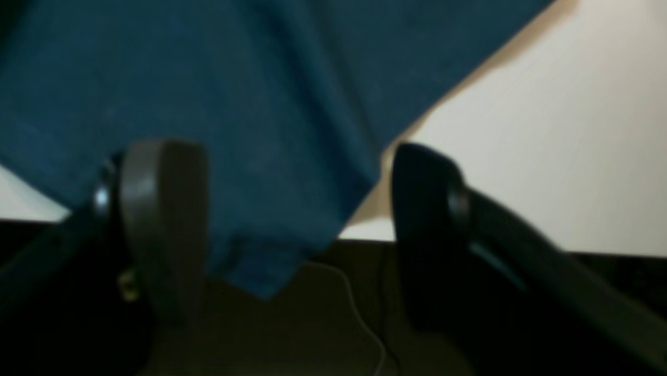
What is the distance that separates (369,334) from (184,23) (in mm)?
934

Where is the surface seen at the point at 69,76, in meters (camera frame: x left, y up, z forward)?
(0.103, 0.043, 0.168)

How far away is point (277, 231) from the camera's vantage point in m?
0.18

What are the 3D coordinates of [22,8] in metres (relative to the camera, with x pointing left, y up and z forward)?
(0.121, 0.070, 0.167)

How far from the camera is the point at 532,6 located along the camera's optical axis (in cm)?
19.6

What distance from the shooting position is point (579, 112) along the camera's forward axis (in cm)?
20.3

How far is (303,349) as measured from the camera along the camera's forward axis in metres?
0.98

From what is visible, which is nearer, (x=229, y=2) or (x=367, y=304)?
(x=229, y=2)

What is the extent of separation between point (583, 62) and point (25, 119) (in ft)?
0.75

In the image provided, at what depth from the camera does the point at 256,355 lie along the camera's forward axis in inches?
37.83

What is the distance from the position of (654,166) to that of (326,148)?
14.8 centimetres

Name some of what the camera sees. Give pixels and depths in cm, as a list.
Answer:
- sleeve (231, 41): 17.6 cm

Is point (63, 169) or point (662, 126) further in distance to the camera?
point (662, 126)

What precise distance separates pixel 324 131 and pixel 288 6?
1.90 inches

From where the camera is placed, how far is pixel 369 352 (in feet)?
3.33

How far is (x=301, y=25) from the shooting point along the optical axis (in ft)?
0.56

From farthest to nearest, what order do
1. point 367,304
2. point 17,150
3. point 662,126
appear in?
point 367,304 → point 662,126 → point 17,150

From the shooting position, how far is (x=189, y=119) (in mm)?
172
